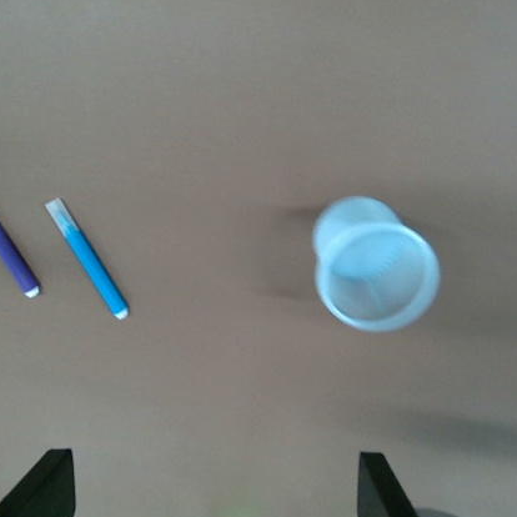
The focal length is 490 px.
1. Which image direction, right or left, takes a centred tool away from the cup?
left
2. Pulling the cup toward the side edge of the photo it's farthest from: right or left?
left
